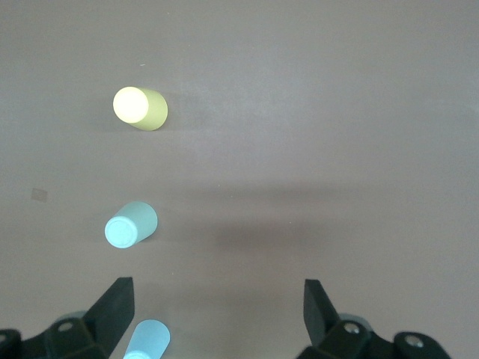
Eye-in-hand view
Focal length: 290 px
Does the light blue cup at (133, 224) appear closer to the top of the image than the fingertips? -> Yes.
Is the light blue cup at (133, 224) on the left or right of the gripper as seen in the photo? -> Left.
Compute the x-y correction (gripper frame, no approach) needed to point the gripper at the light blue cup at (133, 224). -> Left: 0.166 metres; down: 0.049 metres.
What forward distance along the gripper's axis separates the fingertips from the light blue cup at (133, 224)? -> 0.315 metres.
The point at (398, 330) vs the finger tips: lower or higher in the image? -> Lower.
